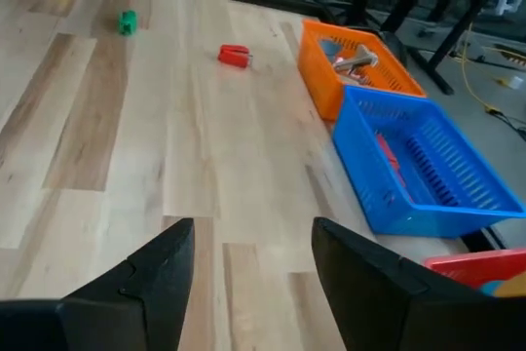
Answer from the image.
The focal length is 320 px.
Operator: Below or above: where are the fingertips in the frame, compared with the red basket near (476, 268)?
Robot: Above
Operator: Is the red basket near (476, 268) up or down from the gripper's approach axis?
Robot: Down
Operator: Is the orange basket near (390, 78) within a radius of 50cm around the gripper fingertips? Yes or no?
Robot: Yes
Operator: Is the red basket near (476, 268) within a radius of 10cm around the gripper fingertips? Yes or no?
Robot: No
